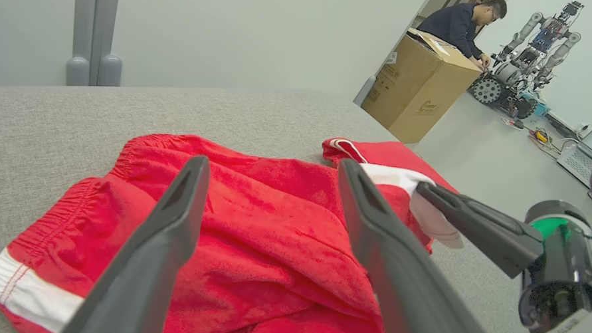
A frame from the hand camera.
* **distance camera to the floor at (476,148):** 2127 mm
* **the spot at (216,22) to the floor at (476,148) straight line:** 1955 mm
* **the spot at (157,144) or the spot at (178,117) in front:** the spot at (157,144)
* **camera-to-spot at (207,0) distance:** 626 mm
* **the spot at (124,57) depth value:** 610 mm
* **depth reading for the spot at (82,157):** 253 mm
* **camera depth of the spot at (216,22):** 673 mm
